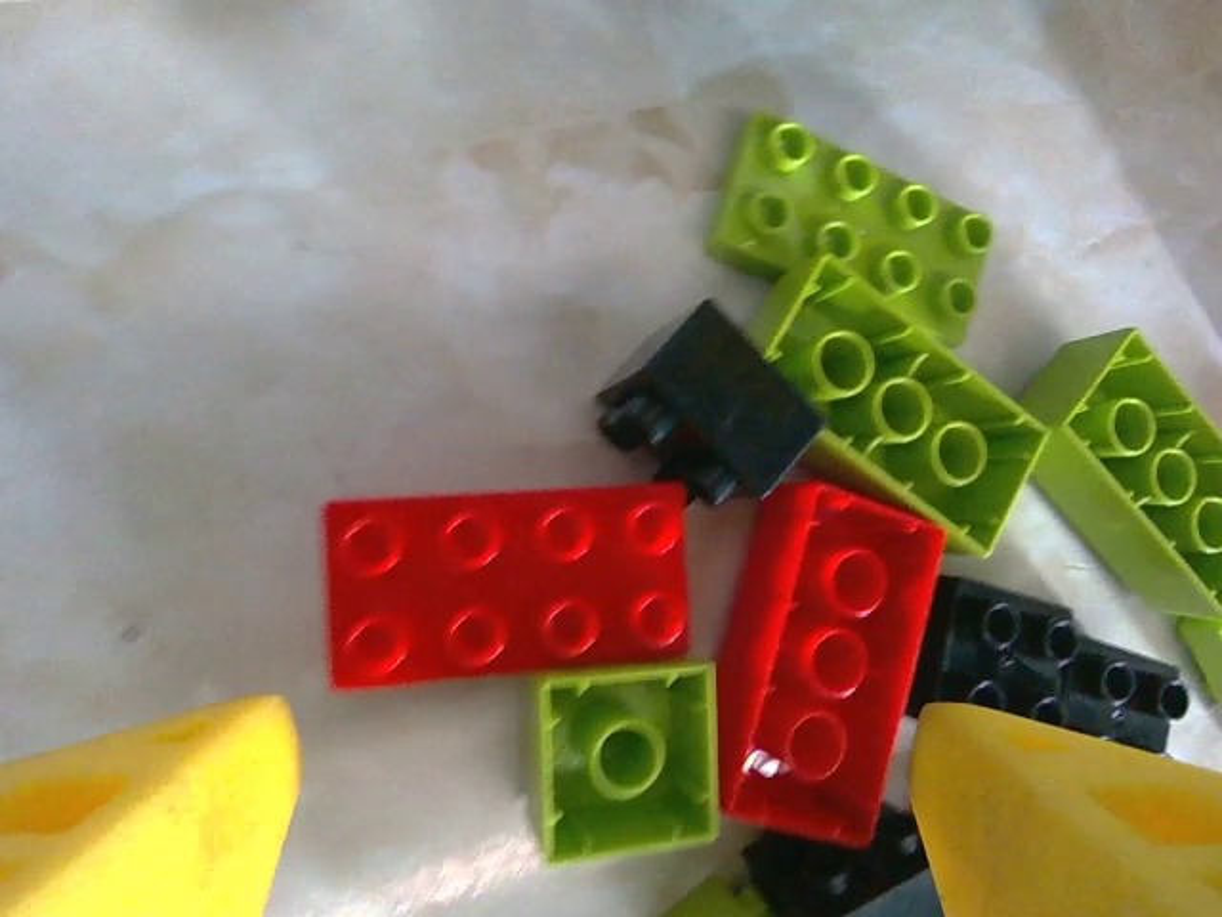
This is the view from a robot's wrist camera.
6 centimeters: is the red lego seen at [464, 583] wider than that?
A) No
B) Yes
A
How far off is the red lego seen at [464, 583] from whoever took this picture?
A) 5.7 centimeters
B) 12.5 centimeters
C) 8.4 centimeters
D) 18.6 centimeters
B
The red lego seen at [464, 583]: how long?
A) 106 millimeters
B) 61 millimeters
B
